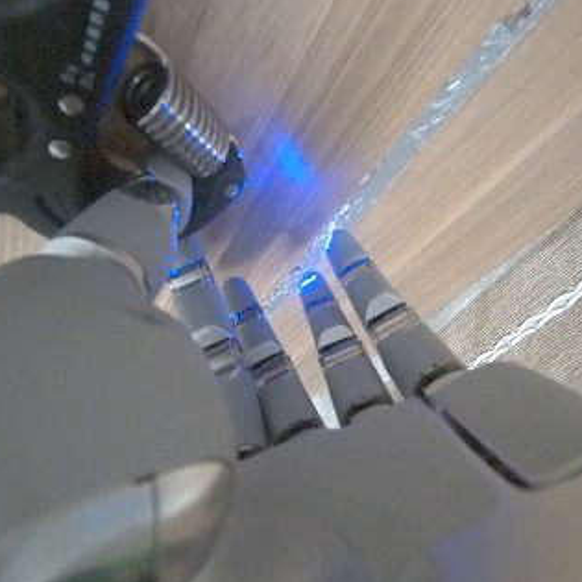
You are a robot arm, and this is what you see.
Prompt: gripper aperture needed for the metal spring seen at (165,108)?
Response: ~1.5 centimeters

